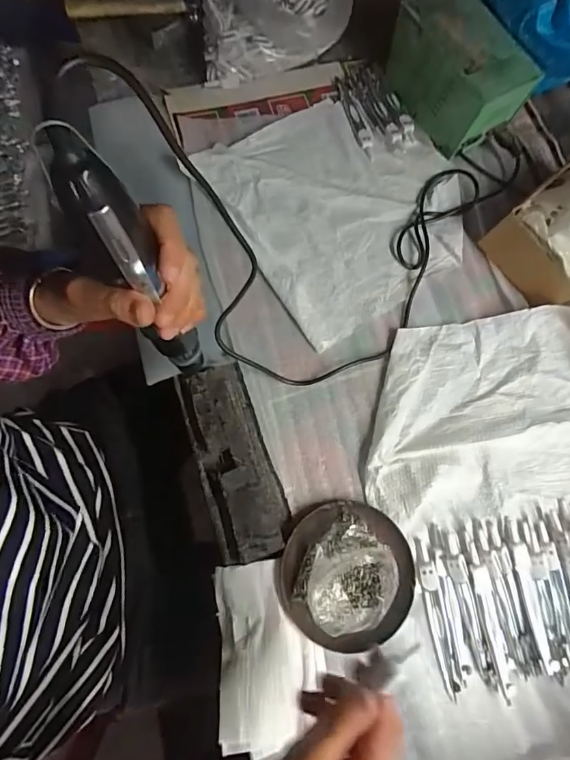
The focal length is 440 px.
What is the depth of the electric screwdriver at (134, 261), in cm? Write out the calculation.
Opposite edges: (69, 125), (173, 364)
Real size across the view ~ 17.1 cm
Size in pixels = sqrt((173 - 69)**2 + (364 - 125)**2) = 261 px
Depth = focal length * real size / size in pixels = 440 * 17.1 / 261 = 28.8 cm
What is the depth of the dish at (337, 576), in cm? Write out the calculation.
Opposite edges: (346, 499), (346, 655)
Real size across the view ~ 13.7 cm
Size in pixels = 655 - 499 = 156 px
Depth = focal length * real size / size in pixels = 440 * 13.7 / 156 = 38.6 cm
